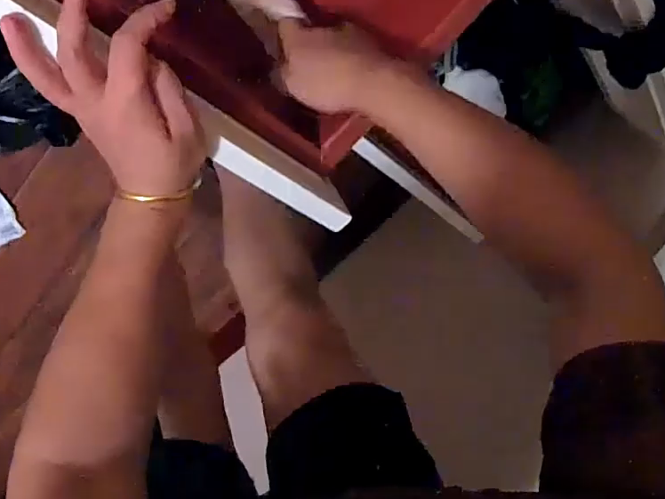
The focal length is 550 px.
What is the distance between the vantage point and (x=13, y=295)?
1050 mm

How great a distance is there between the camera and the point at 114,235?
12.96 inches

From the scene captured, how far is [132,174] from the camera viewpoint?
0.336 m

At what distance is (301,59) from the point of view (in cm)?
40.7

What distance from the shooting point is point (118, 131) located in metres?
0.308

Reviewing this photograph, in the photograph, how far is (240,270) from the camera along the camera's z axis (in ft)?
2.329

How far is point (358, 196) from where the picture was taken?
3.455ft
